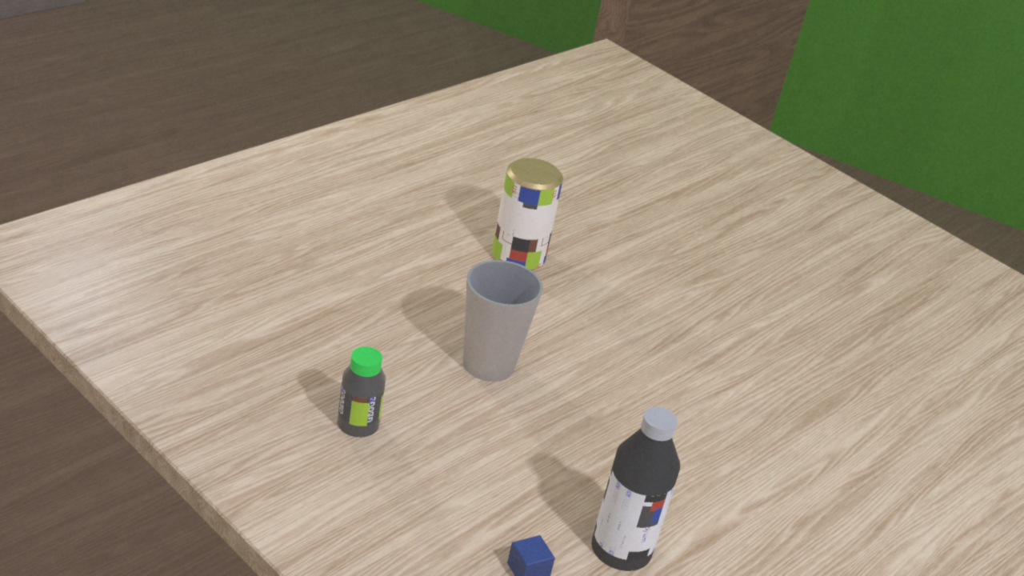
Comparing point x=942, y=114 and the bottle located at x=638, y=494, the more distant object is point x=942, y=114.
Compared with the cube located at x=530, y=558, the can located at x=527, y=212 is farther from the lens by 0.4 metres.
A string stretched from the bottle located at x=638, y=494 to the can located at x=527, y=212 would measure 0.5 metres.
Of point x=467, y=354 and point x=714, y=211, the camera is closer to point x=467, y=354.
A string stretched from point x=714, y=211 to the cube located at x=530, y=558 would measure 0.7 metres.
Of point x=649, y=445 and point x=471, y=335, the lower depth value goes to point x=649, y=445.
